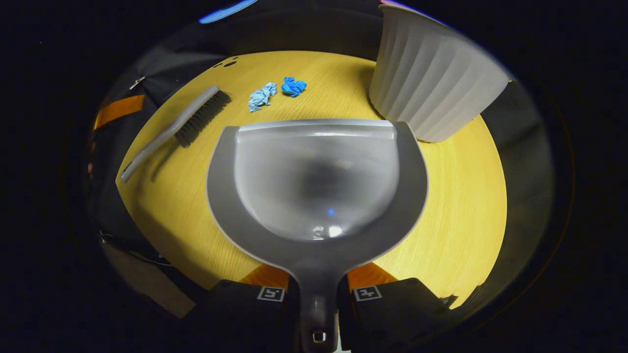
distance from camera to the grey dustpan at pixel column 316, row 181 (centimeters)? The depth is 16.2cm.
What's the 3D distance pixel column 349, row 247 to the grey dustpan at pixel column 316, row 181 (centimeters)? My estimate is 8.1cm.
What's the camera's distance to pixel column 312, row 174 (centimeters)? Approximately 16.4cm.
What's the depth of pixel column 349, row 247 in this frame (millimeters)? Maybe 122mm.
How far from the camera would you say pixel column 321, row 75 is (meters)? I'd say 0.283m.
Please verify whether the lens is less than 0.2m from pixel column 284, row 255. yep
